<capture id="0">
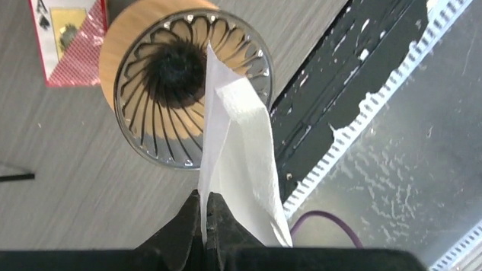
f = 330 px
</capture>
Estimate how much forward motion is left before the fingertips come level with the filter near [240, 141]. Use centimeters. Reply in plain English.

1.1 cm from the fingertips.

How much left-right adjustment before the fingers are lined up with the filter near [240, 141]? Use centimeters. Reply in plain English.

It comes to 1.5 cm right.

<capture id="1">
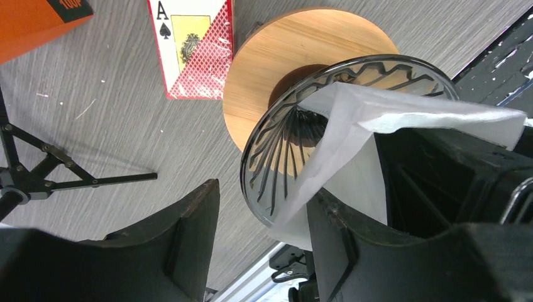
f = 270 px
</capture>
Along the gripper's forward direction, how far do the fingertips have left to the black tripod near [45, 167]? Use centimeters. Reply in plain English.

Roughly 8.9 cm.

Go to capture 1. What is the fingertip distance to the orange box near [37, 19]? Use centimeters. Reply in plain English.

Around 17.9 cm, I'd say.

